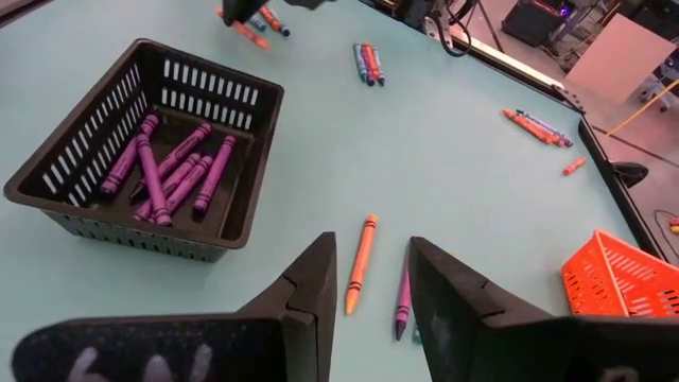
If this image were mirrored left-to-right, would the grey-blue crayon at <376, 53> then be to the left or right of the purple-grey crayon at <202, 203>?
left
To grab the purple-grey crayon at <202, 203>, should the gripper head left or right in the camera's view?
left
